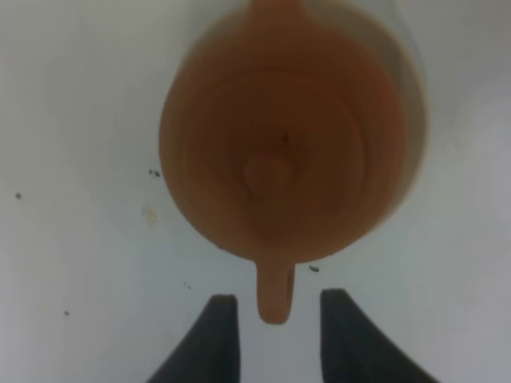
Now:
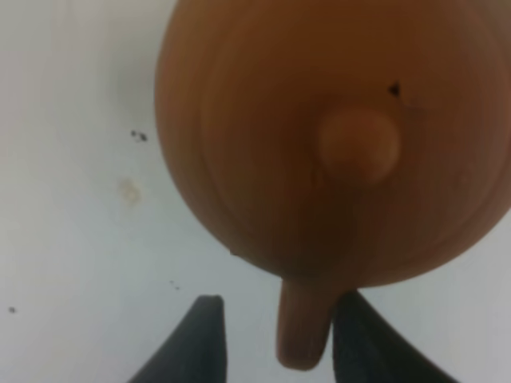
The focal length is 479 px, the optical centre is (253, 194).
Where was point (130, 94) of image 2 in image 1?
[146, 144]
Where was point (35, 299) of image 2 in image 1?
[85, 304]
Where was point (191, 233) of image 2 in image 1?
[196, 243]
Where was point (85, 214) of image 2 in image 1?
[119, 234]
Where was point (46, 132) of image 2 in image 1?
[89, 176]
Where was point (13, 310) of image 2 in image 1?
[67, 313]
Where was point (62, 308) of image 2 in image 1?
[105, 310]
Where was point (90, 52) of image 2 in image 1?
[117, 117]
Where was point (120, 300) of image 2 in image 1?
[148, 300]
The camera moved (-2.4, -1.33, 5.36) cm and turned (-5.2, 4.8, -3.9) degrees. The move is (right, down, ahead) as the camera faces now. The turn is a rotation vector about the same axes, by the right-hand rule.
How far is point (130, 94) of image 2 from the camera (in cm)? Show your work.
Match in image 1: (146, 144)
Lens distortion: small
Without the rotation = (146, 144) rotated by (5.2, -4.8, 3.9) degrees = (106, 89)
Shift in x = 106 - 130 = -24 px
Pixels from centre = 106 - 253 = -147 px
Depth = (focal length × move right - pixels from centre × move ahead) / shift = (479 × (-2.4) - (-147) × 5.36) / (-24) = (-1149.6 - (-787.92)) / (-24) = -361.68 / (-24) = 15.1 cm
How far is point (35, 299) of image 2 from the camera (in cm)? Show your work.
Match in image 1: (85, 304)
Lens distortion: small
Without the rotation = (85, 304) rotated by (5.2, -4.8, 3.9) degrees = (36, 249)
Shift in y = 249 - 299 = -50 px
Pixels from centre = 249 - 194 = 55 px
Depth = (focal length × move down - pixels from centre × move ahead) / shift = (479 × (-1.33) - 55 × 5.36) / (-50) = (-637.07 - 294.8) / (-50) = -931.87 / (-50) = 18.6 cm
